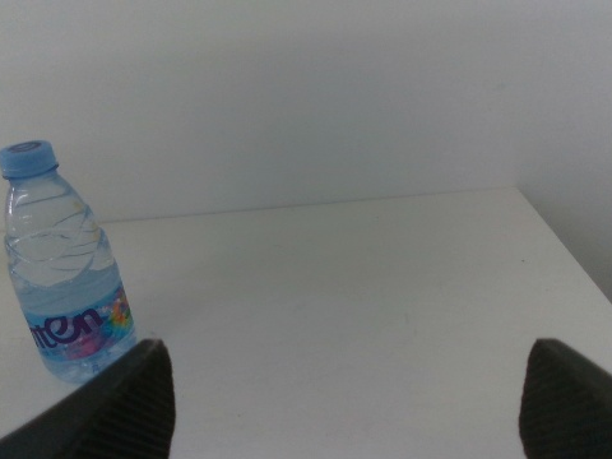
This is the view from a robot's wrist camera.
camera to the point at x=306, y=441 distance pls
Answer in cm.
roughly 33.5 centimetres
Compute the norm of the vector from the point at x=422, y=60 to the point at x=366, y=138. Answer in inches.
roughly 3.8 inches
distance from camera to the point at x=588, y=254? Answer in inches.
roughly 27.1 inches
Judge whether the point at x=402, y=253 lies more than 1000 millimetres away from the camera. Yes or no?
no
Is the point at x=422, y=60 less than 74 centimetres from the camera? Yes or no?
yes
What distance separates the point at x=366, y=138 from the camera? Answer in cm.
roughly 62.2 centimetres
